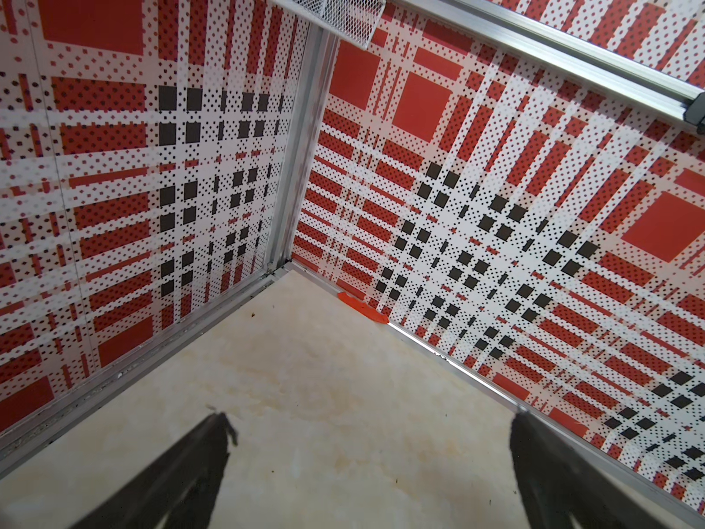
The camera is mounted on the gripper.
How far does point (x=384, y=403) lie from the point of view of this shot?
A. 72.2 centimeters B. 43.5 centimeters
Answer:
B
How far from the camera would you say point (x=539, y=447) is?
A. 7.6 centimeters B. 3.9 centimeters C. 1.0 centimeters D. 2.0 centimeters
Answer:
A
Looking at this photo, what's the depth of point (x=613, y=231)?
A. 161.9 centimeters B. 19.5 centimeters C. 39.5 centimeters D. 80.0 centimeters
Answer:
C
Can you see whether point (x=677, y=452) or point (x=166, y=28) is farther from the camera?
A. point (x=677, y=452) B. point (x=166, y=28)
Answer:
A
Which has more distance from the camera: point (x=15, y=45) or point (x=92, y=153)?
A. point (x=92, y=153) B. point (x=15, y=45)
Answer:
A
